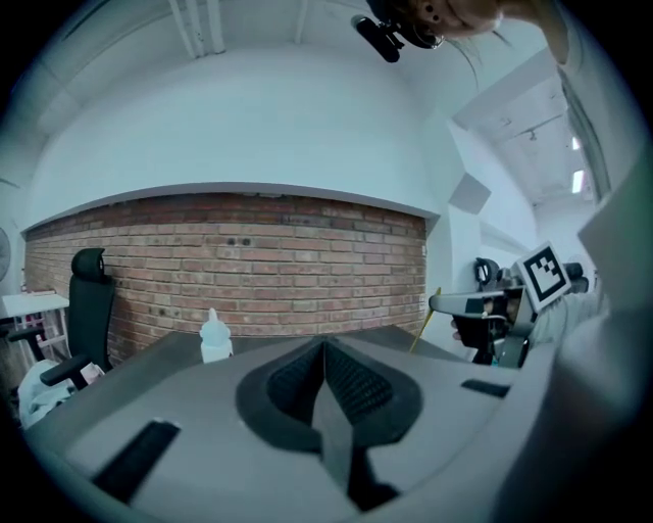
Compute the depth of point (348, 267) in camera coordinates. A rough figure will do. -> ~77 centimetres
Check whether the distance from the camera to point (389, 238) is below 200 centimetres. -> yes
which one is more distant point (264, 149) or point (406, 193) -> point (406, 193)
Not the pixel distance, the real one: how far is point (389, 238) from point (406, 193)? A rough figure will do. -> ~27 centimetres
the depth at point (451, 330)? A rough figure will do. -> ~70 centimetres
